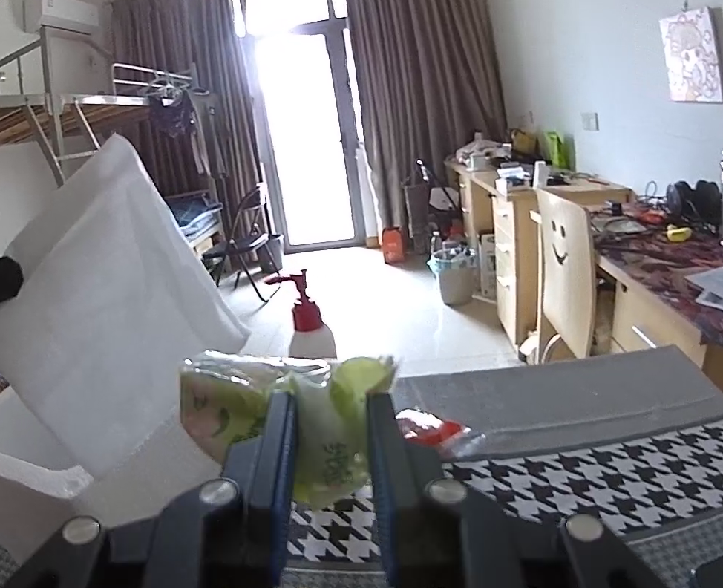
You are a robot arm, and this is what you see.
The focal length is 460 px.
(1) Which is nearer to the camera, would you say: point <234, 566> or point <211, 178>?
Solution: Should be point <234, 566>.
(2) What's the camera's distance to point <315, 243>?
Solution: 13.4 feet from the camera.
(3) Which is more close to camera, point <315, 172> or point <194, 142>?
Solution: Point <194, 142> is closest.
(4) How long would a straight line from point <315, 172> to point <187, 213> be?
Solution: I get 3.9 feet.
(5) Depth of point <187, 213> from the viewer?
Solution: Estimated at 11.0 feet.
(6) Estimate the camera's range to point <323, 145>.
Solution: Roughly 12.5 feet.
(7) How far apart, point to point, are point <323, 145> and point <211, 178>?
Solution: Best guess: 3.3 feet.
